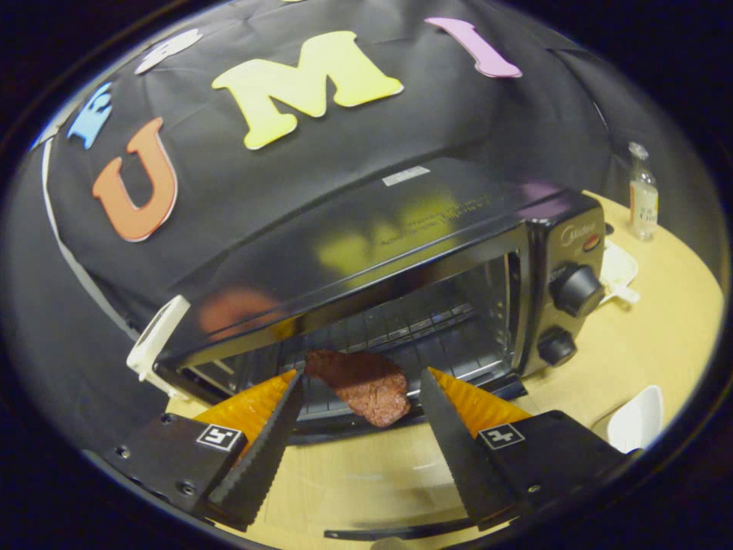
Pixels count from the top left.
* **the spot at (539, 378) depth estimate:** 0.187 meters
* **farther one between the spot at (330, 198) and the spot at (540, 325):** the spot at (330, 198)
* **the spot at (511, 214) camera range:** 0.105 meters
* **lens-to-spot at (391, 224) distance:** 0.149 meters
